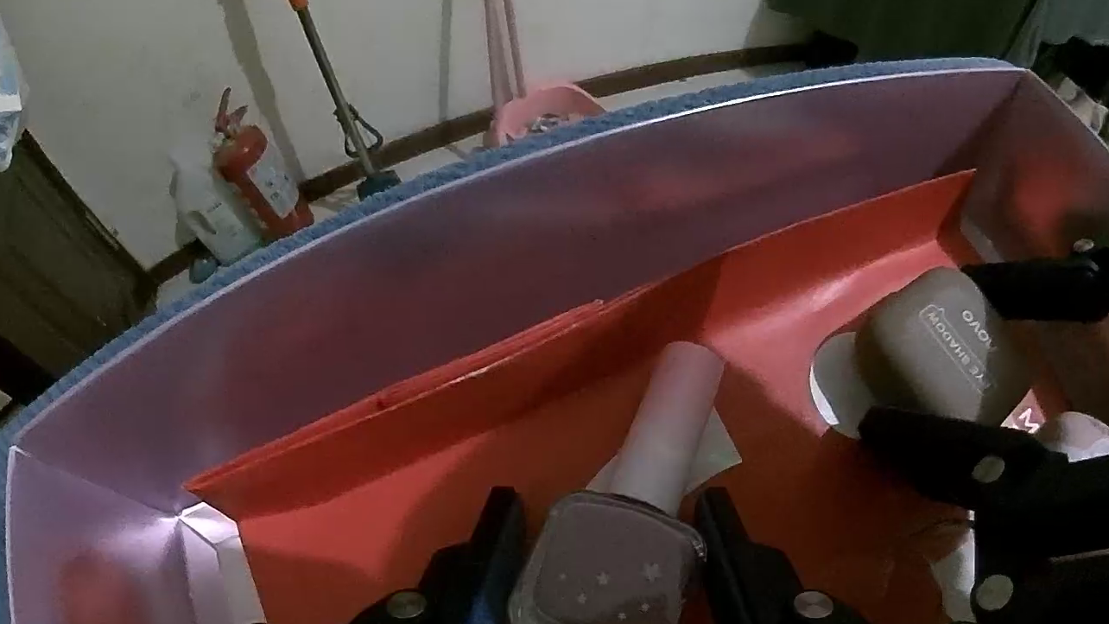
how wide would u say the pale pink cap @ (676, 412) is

1.6cm

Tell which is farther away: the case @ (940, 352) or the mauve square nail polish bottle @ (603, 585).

the case

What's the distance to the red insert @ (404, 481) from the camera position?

12.8cm

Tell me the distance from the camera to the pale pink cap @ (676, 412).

12.0cm

